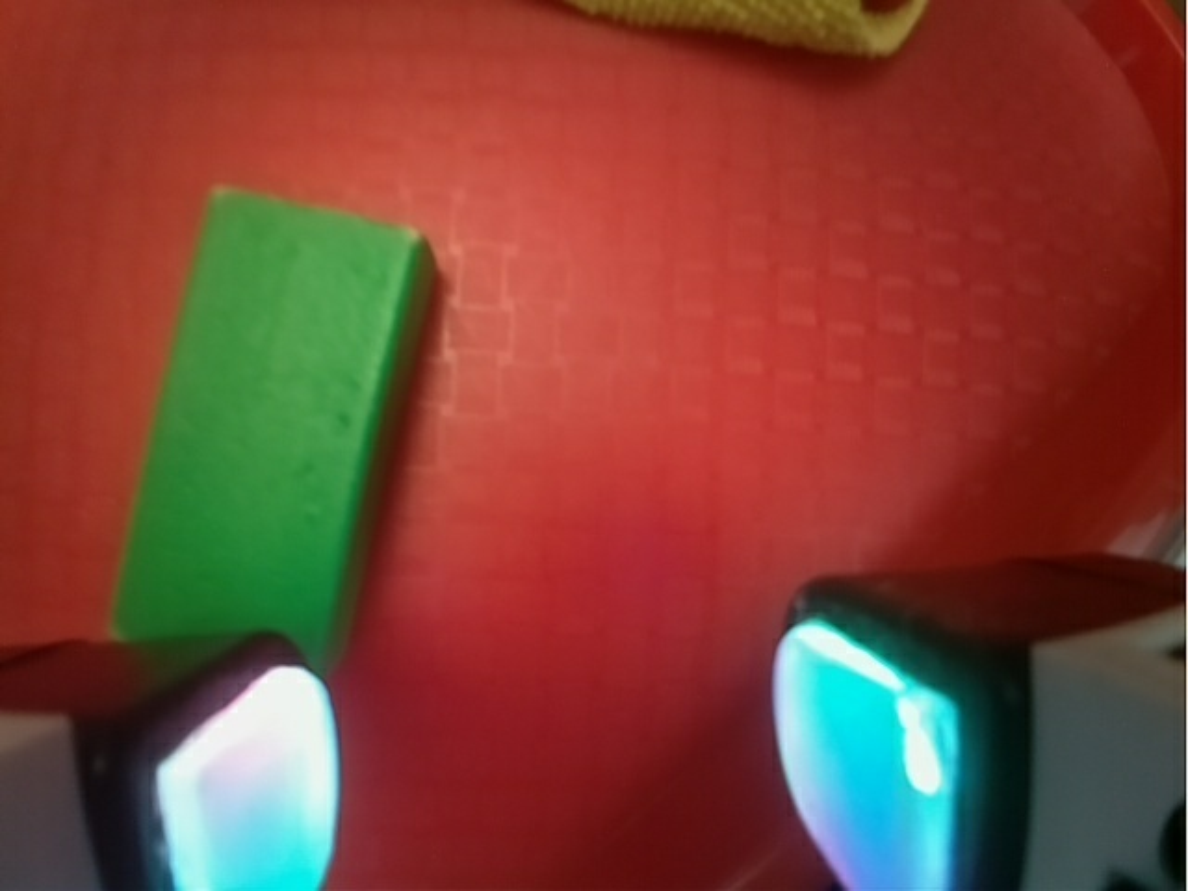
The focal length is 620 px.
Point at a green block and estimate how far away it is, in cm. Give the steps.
Location: (279, 446)
Edges: (156, 408), (383, 465)
Span in the image = sqrt((383 - 156)^2 + (465 - 408)^2) = 234 px
Real span: about 2.9 cm
Depth = focal length * real span / span in the image = 620 * 2.9 / 234 = 7.7 cm
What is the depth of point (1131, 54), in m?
0.098
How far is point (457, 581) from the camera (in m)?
0.091
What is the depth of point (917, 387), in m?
0.095
